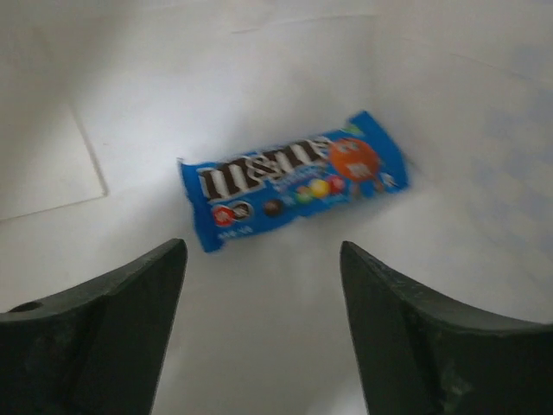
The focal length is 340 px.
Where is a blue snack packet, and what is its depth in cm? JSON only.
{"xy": [292, 180], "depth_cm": 21.4}
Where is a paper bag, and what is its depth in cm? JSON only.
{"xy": [449, 95], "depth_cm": 25.9}
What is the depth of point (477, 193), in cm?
21.8
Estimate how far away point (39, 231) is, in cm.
20.0
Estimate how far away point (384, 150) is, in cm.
23.0
